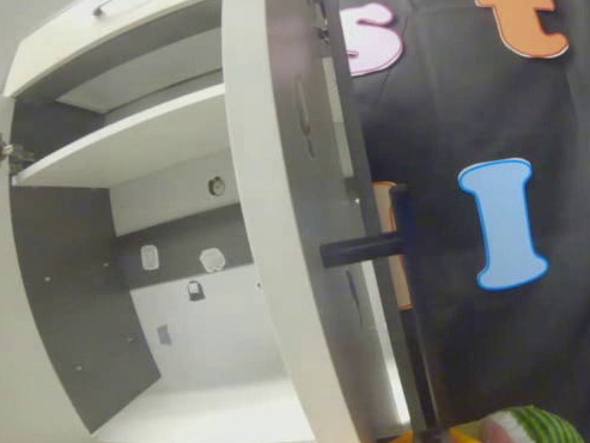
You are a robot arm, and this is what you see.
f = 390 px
Please tell me the depth of pixel x=122, y=125 as seen from the camera. (in inches) Leave out the unit. -> 14.9
Please tell me the depth of pixel x=183, y=40 as seen from the camera. (in inches) Leave out the unit. -> 16.9
Please tell me the depth of pixel x=119, y=246 as seen from the camera. (in inches) Leave out the unit. -> 25.1
Please tell me the depth of pixel x=153, y=184 as seen from the camera. (in inches) Leave out the unit. -> 24.7
Please tell me the depth of pixel x=491, y=20 as seen from the camera. (in inches) Leave out the unit. -> 26.5
